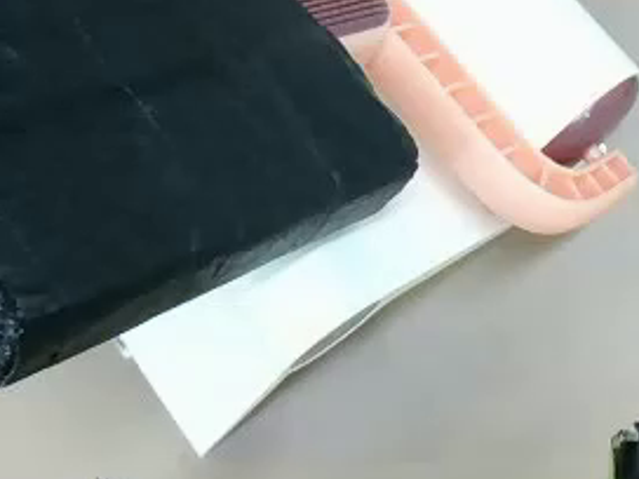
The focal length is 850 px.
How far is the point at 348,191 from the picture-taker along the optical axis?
13.2 cm

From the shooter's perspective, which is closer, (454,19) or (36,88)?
(36,88)

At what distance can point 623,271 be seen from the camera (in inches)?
9.11

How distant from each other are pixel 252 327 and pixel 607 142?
0.117 metres

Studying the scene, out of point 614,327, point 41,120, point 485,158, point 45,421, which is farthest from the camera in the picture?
point 45,421

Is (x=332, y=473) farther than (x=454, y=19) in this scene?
Yes

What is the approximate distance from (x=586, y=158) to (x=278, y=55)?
0.095m

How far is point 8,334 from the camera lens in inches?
3.59

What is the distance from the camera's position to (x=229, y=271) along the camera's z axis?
120 millimetres

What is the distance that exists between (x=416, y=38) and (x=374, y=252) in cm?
5.0

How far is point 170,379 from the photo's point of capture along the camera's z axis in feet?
0.755

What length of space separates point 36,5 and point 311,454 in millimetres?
159

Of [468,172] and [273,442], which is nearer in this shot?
[468,172]

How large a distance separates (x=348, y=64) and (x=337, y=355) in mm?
111

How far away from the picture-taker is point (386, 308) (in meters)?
0.240

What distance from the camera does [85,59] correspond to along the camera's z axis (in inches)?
4.62

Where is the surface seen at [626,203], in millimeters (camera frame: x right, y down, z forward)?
(88, -10, 233)

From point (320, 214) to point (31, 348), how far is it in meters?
0.050

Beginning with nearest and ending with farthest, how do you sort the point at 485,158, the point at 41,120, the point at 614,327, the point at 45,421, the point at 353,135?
the point at 41,120 < the point at 353,135 < the point at 485,158 < the point at 614,327 < the point at 45,421

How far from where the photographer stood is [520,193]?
18.1cm

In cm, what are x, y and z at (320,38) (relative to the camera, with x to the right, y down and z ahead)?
(0.0, -3.6, 14.9)

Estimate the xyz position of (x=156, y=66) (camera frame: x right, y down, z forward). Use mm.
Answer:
(-24, -26, 124)

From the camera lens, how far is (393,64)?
188mm
